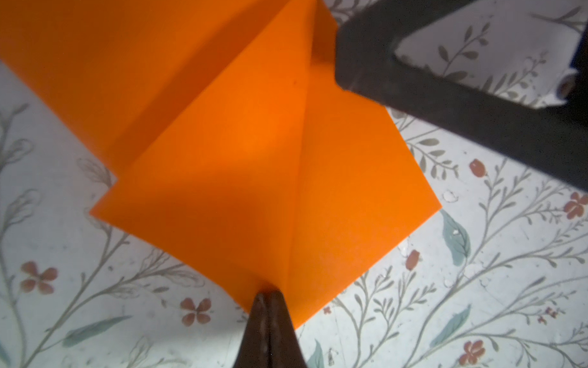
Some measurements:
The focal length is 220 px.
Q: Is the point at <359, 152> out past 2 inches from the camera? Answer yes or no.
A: yes
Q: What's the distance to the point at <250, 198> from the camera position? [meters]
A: 0.085
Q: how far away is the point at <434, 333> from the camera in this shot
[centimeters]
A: 12.0
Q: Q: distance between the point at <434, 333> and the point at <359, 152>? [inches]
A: 3.9
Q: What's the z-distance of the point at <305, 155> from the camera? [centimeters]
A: 8.8
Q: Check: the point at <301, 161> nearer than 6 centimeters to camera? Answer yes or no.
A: no
